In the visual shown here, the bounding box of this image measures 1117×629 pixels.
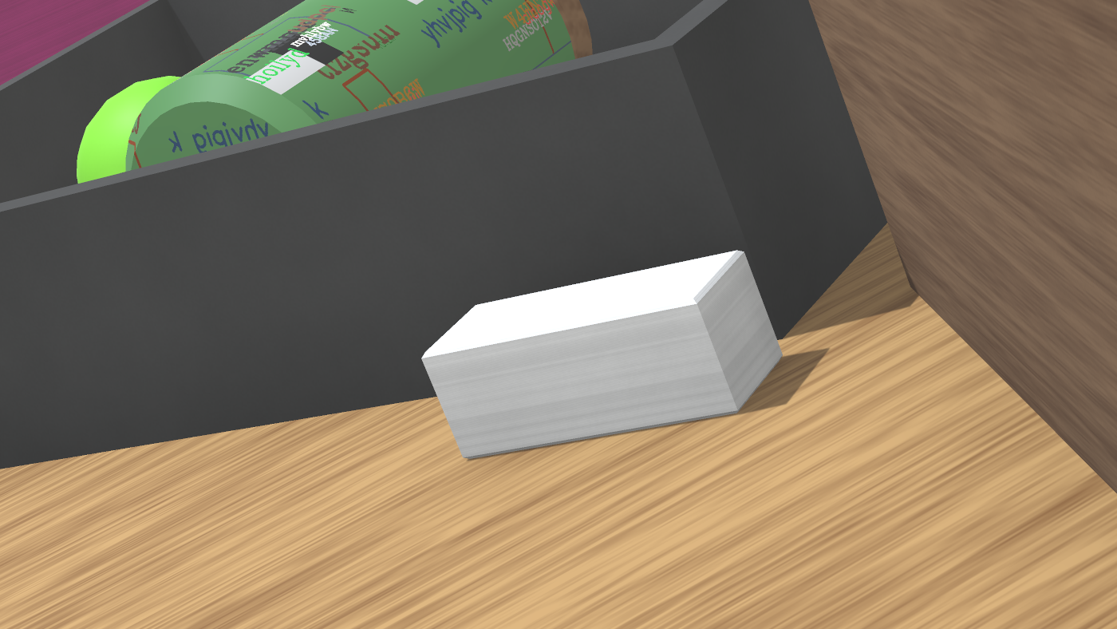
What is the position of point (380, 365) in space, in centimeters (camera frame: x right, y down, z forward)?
(-4.6, 1.3, 66.6)

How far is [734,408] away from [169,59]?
511mm

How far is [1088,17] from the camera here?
34.9cm

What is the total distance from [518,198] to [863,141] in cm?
8.8

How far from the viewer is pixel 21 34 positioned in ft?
7.608

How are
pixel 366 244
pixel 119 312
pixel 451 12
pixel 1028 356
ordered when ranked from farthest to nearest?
pixel 451 12 → pixel 119 312 → pixel 366 244 → pixel 1028 356

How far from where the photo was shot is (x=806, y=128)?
629 millimetres

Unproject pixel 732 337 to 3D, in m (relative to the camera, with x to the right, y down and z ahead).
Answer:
(0.039, 0.005, 0.571)

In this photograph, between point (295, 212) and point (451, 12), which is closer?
point (295, 212)

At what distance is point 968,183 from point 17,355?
34.0 centimetres

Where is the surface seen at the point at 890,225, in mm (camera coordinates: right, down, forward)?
(77, -21, 596)

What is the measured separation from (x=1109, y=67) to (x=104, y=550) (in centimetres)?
36.5

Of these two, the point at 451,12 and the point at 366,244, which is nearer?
the point at 366,244

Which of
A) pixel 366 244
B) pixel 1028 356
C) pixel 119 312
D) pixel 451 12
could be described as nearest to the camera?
pixel 1028 356

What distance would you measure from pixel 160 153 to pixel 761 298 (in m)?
0.224

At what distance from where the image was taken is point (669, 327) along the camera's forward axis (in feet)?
1.856

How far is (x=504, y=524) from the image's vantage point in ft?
1.832

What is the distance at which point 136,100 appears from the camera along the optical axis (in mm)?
868

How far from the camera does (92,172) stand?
870mm

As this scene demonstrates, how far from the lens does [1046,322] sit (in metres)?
0.461

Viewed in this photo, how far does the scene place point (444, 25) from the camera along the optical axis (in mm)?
771

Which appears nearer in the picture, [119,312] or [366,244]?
[366,244]

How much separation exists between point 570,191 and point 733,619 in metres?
0.170
